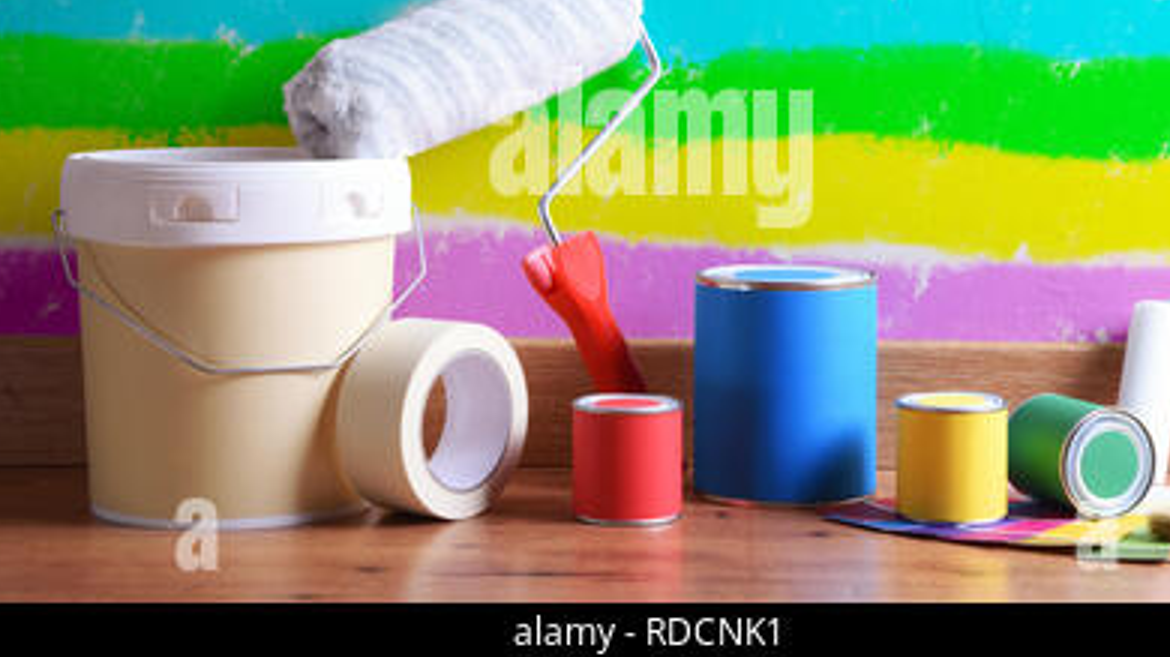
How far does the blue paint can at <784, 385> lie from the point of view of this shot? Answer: 141.4 cm
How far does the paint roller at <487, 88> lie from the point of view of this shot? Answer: 146.3 cm
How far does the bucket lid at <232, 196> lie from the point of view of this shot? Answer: 133.5 cm
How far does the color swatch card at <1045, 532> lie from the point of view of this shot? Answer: 134.4 cm
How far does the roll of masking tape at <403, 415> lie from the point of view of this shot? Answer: 134.8 cm
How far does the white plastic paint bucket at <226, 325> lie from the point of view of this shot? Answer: 134.9 cm
